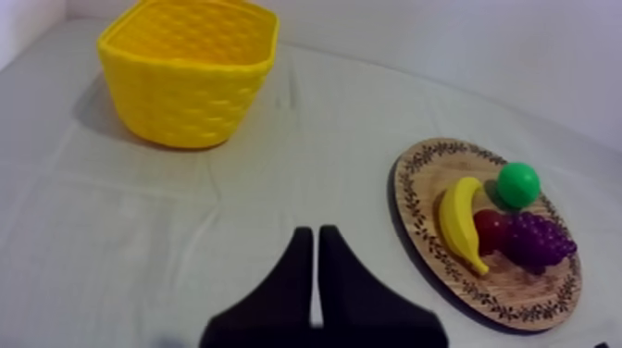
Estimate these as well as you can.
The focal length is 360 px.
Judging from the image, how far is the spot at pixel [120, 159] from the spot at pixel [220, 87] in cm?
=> 14.4
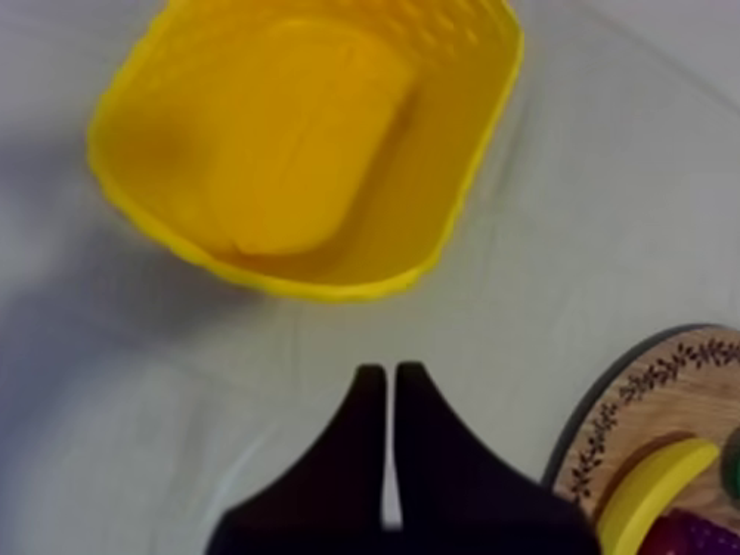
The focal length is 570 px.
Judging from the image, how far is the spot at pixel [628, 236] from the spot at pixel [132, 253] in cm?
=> 37.9
